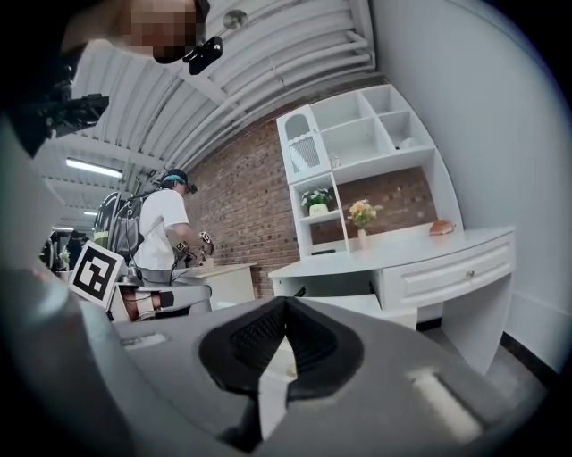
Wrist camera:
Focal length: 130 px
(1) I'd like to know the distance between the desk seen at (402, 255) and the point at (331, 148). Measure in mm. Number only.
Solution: 962
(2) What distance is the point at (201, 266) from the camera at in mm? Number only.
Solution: 1168
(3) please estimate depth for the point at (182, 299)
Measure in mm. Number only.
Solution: 149
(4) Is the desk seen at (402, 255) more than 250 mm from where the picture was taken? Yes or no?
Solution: Yes.
